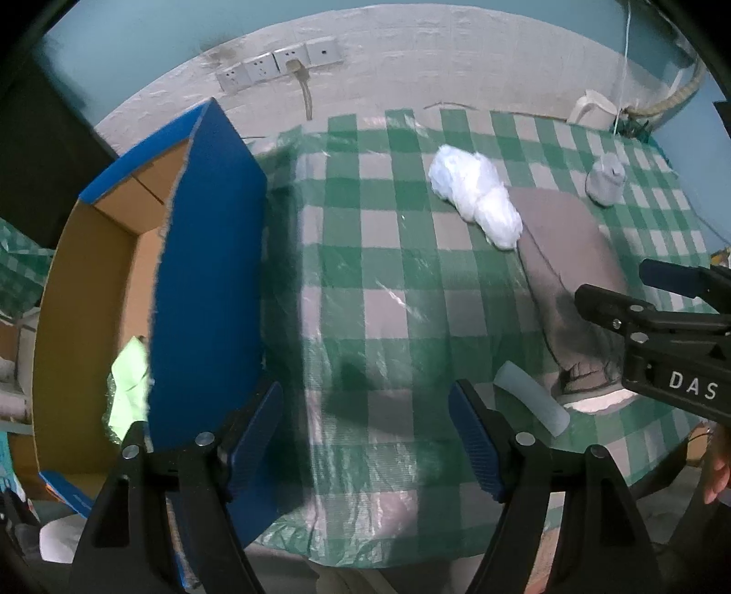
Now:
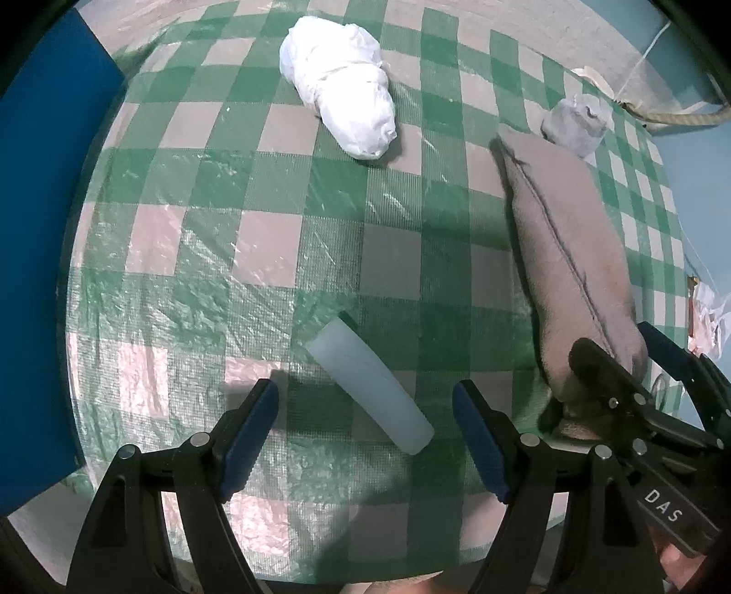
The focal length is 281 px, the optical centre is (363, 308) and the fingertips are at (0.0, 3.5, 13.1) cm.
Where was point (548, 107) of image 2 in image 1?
[585, 170]
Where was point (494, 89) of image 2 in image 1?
[550, 170]
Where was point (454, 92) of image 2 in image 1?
[530, 183]
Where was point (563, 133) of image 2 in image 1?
[601, 192]
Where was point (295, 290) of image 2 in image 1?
[488, 336]
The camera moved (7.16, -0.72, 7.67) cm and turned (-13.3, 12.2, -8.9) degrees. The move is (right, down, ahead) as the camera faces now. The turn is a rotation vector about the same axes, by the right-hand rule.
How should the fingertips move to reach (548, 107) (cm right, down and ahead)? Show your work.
Same point in image 1: (585, 170)
Lens distortion: too large to triangulate
Estimated depth ~ 13.8 cm
Right of the camera ~ 14.2 cm
Down from the camera ~ -15.5 cm
From the fingertips = (right, down, depth) - fingertips = (14.2, -15.5, 13.8) - (0.0, 3.5, 13.1) = (14.2, -19.0, 0.7) cm
Would the fingertips close on that exact spot? no
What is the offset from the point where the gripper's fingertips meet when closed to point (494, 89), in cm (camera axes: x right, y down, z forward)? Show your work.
Same point in image 1: (550, 170)
Lens distortion: too large to triangulate
Estimated depth ~ 13.1 cm
Right of the camera ~ 8.8 cm
Down from the camera ~ -14.8 cm
From the fingertips = (right, down, depth) - fingertips = (8.8, -14.8, 13.1) - (0.0, 3.5, 13.1) = (8.8, -18.3, 0.0) cm
Would the fingertips close on that exact spot? no
